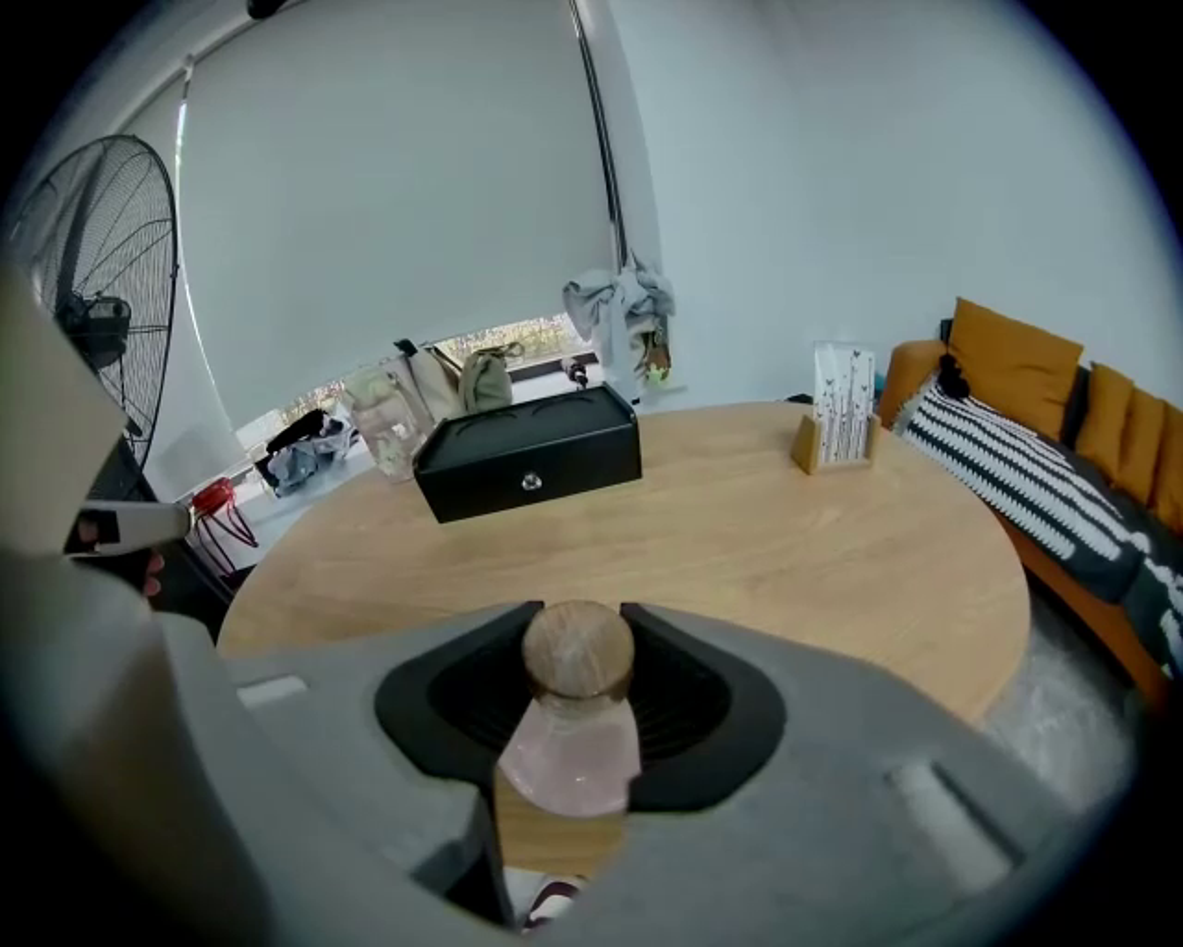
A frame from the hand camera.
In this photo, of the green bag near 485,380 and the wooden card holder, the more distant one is the green bag.
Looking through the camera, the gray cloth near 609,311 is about 31.0 in away.
